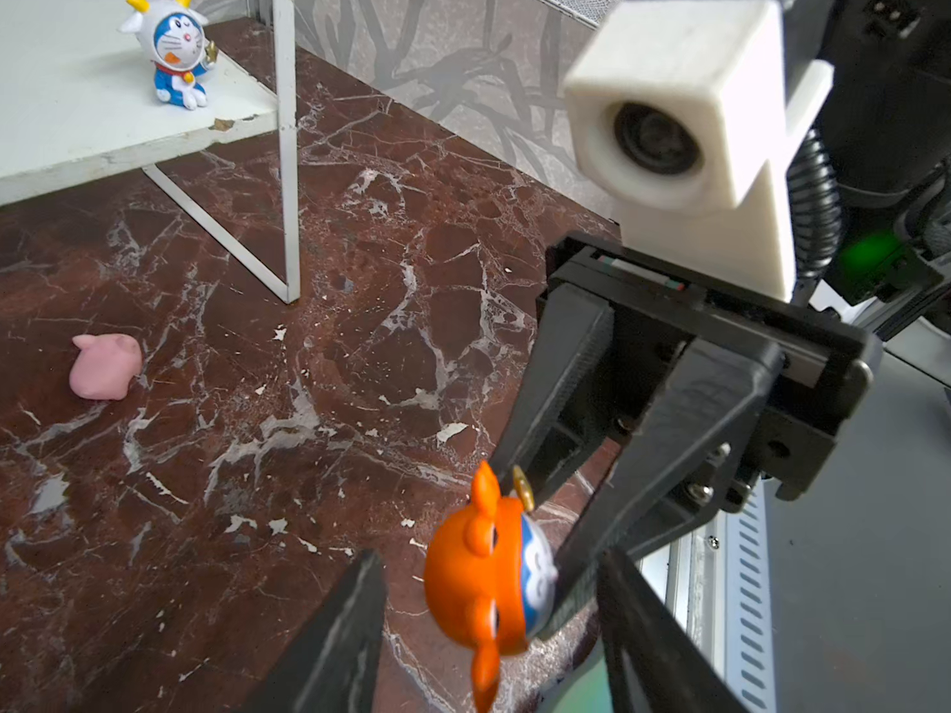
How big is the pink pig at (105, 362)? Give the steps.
Real size ≈ 4.0 cm
Edge pixels: (105, 334), (105, 399)
Apparent size = 399 - 334 = 65 px
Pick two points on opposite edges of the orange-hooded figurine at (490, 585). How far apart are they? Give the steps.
Real size ≈ 2.9 cm
Edge pixels: (429, 545), (546, 621)
Apparent size = sqrt((546 - 429)^2 + (621 - 545)^2) = 140 px
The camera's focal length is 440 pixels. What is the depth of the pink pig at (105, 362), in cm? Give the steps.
Distance = focal length * real size / apparent size = 440 * 4.0 / 65 = 27.1 cm
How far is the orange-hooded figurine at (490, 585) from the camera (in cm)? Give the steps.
Distance = focal length * real size / apparent size = 440 * 2.9 / 140 = 9.1 cm
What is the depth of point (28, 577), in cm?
22.8
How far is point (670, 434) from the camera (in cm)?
10.9
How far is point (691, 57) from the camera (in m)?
0.069
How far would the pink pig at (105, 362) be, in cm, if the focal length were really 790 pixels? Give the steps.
Distance = focal length * real size / apparent size = 790 * 4.0 / 65 = 48.6 cm
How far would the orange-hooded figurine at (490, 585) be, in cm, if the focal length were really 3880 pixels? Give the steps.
Distance = focal length * real size / apparent size = 3880 * 2.9 / 140 = 80.4 cm
